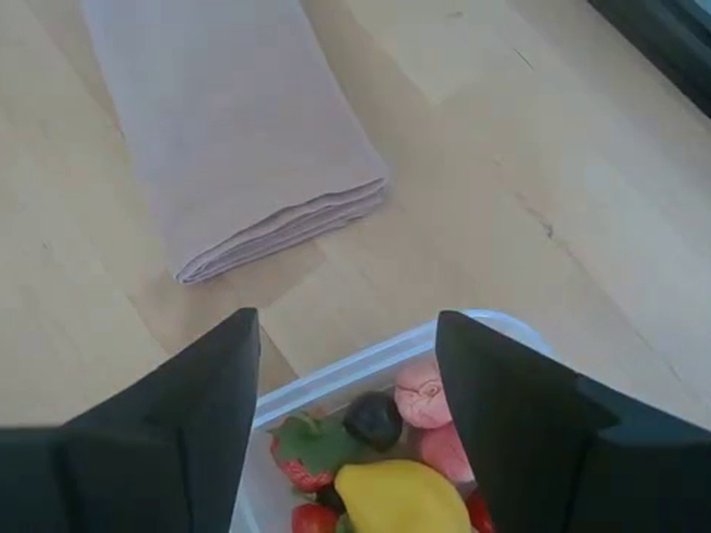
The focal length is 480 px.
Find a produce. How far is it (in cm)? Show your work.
Pixel: (399, 496)
Opposite edges: (341, 495), (458, 495)
Size in the image = 458 − 341 = 117 px
Physical size ≈ 4.5 cm
Distance from the camera = focal length × physical size / size in the image = 480 × 4.5 / 117 = 18.5 cm
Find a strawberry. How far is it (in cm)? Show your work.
Pixel: (313, 446)
Opposite edges: (284, 471), (340, 423)
Size in the image = √((340 − 284)² + (471 − 423)²) = 74 px
Physical size ≈ 3.1 cm
Distance from the camera = focal length × physical size / size in the image = 480 × 3.1 / 74 = 20.1 cm
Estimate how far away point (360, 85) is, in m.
0.25
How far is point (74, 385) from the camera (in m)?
0.24
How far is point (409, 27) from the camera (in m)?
0.26
